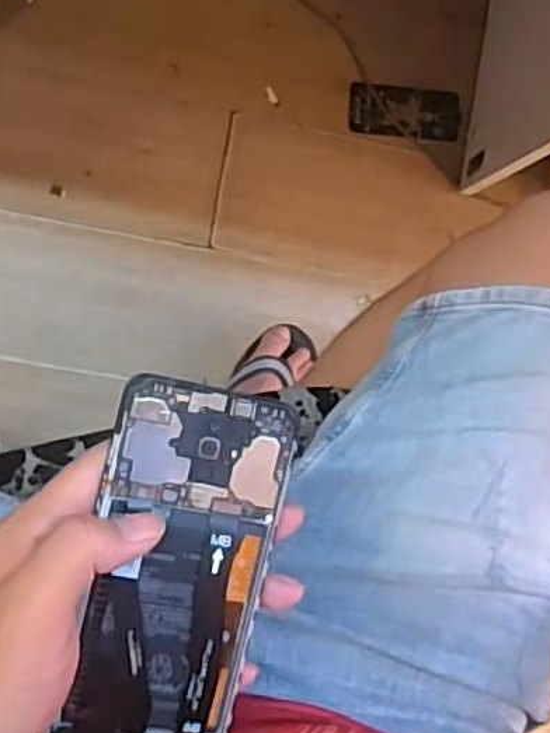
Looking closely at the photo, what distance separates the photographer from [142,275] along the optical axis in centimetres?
102.5

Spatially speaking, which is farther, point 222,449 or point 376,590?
point 376,590

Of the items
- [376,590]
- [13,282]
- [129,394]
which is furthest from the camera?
[13,282]

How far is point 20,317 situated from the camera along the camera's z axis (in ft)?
3.335

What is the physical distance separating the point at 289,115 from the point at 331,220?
0.156m

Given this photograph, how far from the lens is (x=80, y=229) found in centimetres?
101.9

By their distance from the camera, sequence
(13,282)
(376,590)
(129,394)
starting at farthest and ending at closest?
(13,282) → (376,590) → (129,394)

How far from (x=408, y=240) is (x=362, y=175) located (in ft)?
0.356

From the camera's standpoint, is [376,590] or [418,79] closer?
[376,590]

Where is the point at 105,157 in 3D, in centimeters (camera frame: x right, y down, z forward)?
(-22.0, -27.3, 102.2)

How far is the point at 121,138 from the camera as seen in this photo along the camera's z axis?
1024 millimetres

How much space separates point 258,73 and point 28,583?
909mm

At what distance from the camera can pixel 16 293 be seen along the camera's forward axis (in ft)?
3.337

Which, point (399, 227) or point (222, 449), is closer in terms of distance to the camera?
point (222, 449)

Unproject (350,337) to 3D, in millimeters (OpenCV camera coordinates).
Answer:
(65, -26, 690)

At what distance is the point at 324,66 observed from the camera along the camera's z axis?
1.071m

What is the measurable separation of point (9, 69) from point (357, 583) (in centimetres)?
82.4

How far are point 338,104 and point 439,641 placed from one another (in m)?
0.801

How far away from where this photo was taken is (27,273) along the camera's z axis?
1.018 meters

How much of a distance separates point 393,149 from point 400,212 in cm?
9.4

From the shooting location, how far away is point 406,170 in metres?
1.077

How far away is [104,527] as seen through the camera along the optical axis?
295 millimetres

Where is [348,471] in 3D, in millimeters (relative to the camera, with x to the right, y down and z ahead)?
(46, 65, 504)
